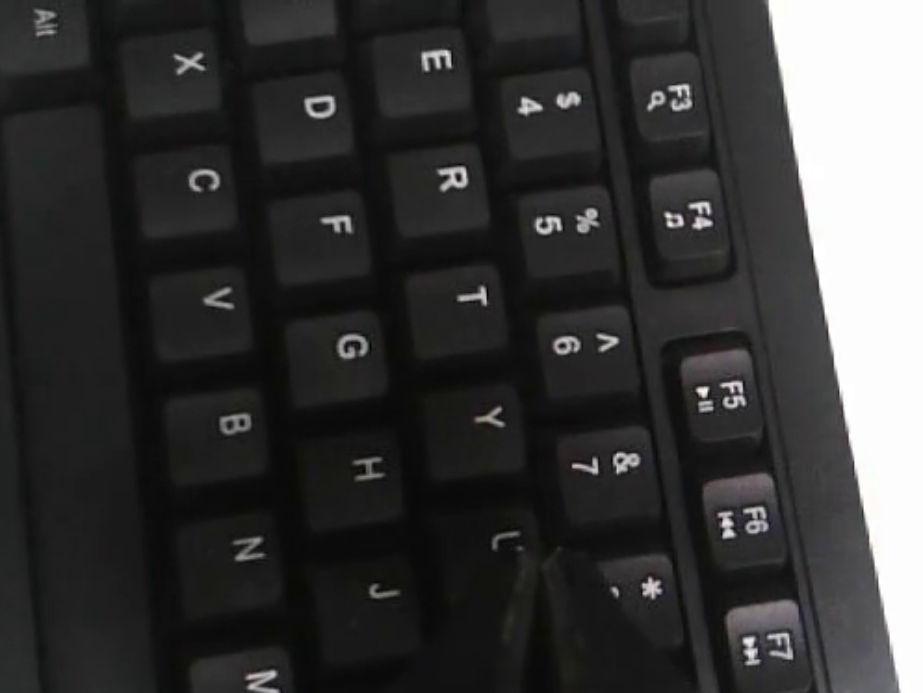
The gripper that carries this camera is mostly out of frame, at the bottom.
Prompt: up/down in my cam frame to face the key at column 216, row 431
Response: up

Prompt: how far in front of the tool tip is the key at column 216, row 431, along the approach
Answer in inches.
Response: 0.9 inches

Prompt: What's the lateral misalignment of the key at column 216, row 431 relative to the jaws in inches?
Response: left 1.8 inches

